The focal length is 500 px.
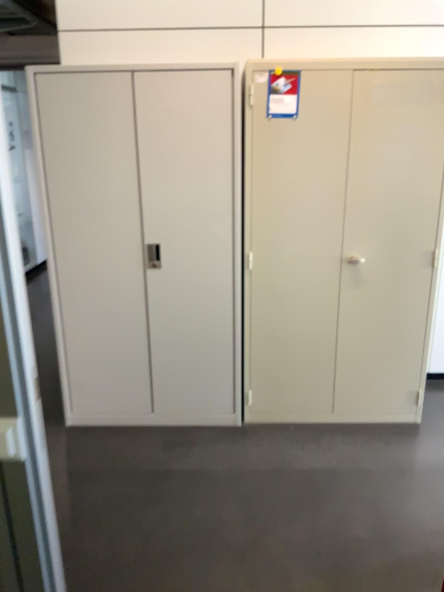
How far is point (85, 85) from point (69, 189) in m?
0.50

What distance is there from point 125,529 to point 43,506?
1.17 meters

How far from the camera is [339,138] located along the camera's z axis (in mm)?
2414

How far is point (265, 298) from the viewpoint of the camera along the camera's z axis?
8.73 ft

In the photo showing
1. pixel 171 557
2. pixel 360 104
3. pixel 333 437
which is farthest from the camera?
pixel 333 437

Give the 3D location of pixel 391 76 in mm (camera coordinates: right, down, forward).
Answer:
(793, -995, 2328)

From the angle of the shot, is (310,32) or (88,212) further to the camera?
(310,32)

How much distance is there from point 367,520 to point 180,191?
171 centimetres

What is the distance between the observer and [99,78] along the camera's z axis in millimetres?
2332

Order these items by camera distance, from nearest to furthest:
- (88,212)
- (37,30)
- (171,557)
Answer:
(171,557) < (88,212) < (37,30)

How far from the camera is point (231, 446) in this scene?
2635 mm

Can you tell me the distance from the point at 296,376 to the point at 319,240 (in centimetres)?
78

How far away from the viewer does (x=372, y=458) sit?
2512mm

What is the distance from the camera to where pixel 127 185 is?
248 cm

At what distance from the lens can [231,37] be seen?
9.07ft

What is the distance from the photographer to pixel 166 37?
2752 mm

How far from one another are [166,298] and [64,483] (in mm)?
1012

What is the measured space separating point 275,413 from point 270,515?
779mm

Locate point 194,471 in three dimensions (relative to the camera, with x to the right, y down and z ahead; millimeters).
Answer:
(-130, 883, 2416)

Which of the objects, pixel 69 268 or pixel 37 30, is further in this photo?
pixel 37 30

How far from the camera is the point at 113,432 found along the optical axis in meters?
2.76

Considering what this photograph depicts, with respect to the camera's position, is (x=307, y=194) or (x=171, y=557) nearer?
(x=171, y=557)

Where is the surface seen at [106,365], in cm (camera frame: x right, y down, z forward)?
(-64, 42, 278)
